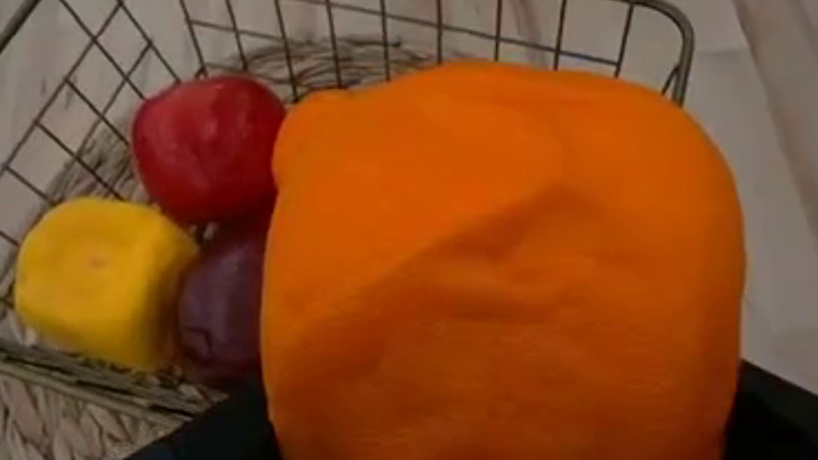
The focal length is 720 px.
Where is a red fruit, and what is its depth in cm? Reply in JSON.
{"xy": [207, 125], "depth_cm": 34.5}
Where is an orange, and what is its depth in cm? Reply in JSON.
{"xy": [503, 265], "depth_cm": 7.6}
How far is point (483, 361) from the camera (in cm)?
7.6
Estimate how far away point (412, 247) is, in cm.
7.5
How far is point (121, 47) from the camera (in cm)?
48.2
